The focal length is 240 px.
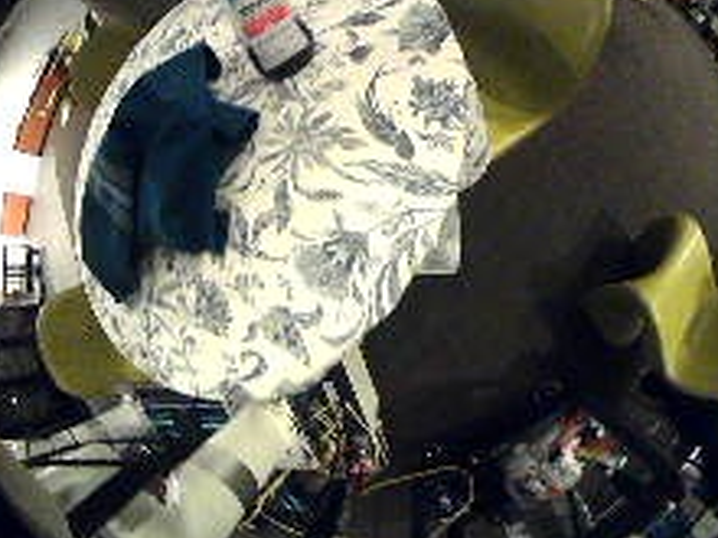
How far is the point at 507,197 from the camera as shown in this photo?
992 millimetres

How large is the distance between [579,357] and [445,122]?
141.3 cm

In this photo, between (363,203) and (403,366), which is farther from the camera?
(403,366)

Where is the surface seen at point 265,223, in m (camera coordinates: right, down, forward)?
(-0.114, -0.054, 0.286)

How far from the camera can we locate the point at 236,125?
0.795ft

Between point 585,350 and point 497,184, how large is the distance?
100.3cm

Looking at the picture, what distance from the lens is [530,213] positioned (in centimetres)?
97.6

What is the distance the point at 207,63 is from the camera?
0.855 feet

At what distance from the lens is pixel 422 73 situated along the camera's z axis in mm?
241

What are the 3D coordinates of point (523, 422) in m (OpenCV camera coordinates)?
(0.830, 0.816, 0.979)

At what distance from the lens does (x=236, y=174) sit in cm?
29.1

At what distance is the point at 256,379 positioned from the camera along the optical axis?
0.303 m

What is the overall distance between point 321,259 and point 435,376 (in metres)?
1.033

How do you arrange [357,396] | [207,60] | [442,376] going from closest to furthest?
[207,60] < [357,396] < [442,376]

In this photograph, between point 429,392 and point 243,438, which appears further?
point 429,392

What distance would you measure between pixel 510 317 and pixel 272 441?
3.549 ft

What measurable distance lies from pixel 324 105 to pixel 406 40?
0.148 m

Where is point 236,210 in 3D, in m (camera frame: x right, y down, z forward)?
(-0.159, -0.073, 0.293)

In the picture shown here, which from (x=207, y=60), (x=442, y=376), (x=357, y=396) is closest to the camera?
(x=207, y=60)

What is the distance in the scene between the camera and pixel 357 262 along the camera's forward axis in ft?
0.885

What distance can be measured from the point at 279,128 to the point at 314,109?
0.053 metres

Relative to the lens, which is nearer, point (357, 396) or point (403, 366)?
point (357, 396)

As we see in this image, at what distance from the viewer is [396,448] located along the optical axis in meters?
1.119
